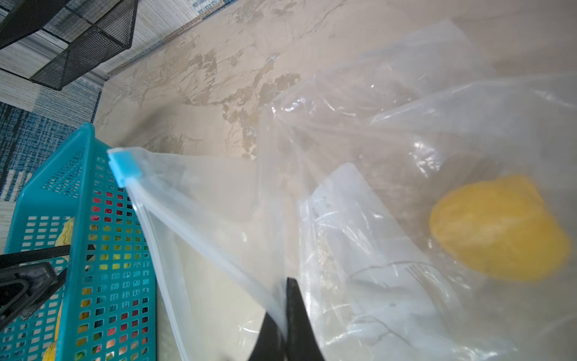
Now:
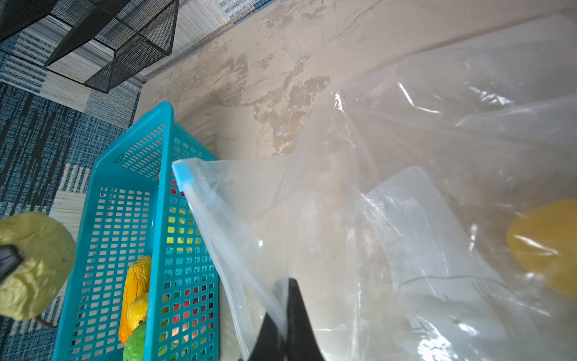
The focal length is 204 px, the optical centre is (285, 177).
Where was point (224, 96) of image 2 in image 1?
[192, 94]
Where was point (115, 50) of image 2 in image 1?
[69, 43]
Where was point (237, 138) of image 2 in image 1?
[205, 139]
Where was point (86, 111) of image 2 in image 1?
[35, 110]
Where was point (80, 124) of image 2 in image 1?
[27, 125]
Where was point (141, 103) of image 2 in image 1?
[103, 102]
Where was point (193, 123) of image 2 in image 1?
[159, 123]
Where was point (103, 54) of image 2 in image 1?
[56, 47]
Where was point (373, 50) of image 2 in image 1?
[342, 47]
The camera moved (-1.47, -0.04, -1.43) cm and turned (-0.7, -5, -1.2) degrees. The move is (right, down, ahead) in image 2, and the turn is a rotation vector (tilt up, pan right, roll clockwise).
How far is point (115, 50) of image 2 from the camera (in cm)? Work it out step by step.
In image 1: (69, 43)
Lens distortion: small, but non-square pixels can throw off triangulation
Depth ≈ 55.9 cm
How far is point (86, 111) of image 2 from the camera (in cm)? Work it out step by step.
In image 1: (35, 110)
Lens distortion: small
Corrected for the turn = (35, 110) rotated by (0.7, 5, 1.2) degrees = (76, 109)
Disparity in x = 76 - 86 = -10 px
Pixels from centre = 76 - 285 = -209 px
Depth = (focal length · move right - pixels from centre · move ahead) / disparity = (204 · (-1.47) - (-209) · (-1.43)) / (-10) = (-299.88 - 298.87) / (-10) = -598.75 / (-10) = 59.9 cm
